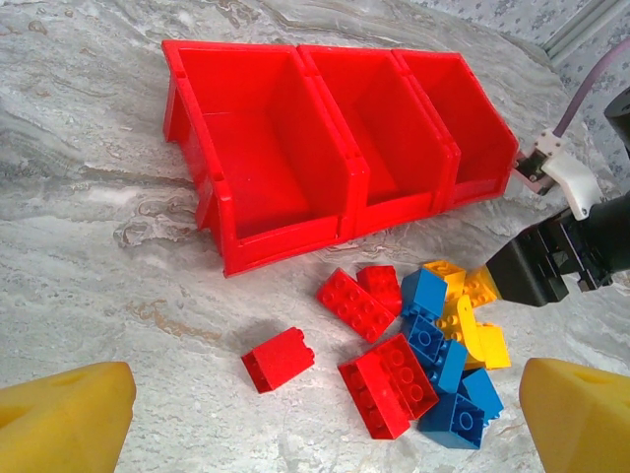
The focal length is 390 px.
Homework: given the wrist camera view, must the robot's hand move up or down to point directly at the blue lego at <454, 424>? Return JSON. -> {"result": "down"}
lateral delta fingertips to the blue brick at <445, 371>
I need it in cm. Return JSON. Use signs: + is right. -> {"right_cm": 10.4}
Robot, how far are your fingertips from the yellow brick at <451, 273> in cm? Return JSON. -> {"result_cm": 33.3}
